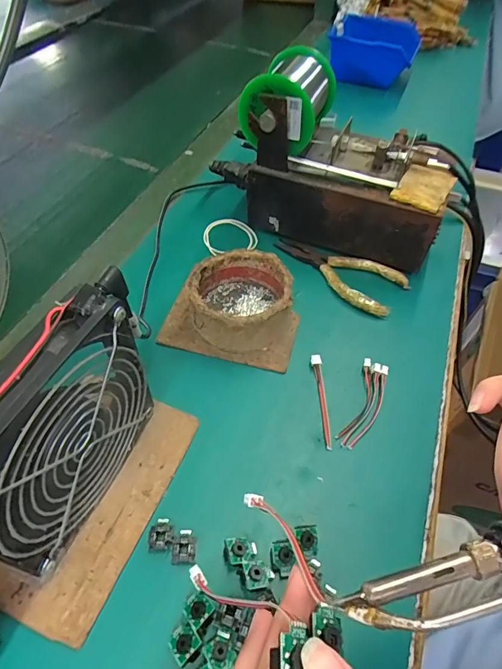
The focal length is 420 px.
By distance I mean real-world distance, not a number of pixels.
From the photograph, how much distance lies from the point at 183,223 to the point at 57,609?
35.9cm

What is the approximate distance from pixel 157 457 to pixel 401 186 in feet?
0.98

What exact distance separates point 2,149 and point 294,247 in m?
0.41

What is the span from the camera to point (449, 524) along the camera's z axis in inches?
17.05

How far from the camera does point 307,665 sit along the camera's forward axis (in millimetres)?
129

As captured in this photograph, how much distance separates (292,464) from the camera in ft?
0.93

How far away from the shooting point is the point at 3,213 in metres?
0.46

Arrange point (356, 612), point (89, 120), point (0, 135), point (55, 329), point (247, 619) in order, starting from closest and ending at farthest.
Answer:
point (356, 612) → point (55, 329) → point (247, 619) → point (0, 135) → point (89, 120)

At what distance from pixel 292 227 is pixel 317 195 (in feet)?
0.16

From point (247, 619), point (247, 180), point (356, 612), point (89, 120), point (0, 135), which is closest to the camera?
point (356, 612)

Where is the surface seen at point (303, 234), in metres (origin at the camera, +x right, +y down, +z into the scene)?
(0.053, -0.100, 0.419)

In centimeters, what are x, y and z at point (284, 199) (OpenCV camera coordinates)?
(3.2, -12.8, 39.7)

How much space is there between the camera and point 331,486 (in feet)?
0.91

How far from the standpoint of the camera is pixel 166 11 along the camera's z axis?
1171 millimetres

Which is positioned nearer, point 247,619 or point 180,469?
point 247,619

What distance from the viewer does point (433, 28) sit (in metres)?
0.86

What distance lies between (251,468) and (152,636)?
0.11m

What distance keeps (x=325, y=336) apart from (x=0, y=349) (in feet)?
0.87

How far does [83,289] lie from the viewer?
0.677 feet

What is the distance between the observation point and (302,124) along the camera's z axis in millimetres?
361

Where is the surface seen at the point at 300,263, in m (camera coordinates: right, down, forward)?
(0.048, -0.070, 0.412)

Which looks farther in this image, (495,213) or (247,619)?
(495,213)
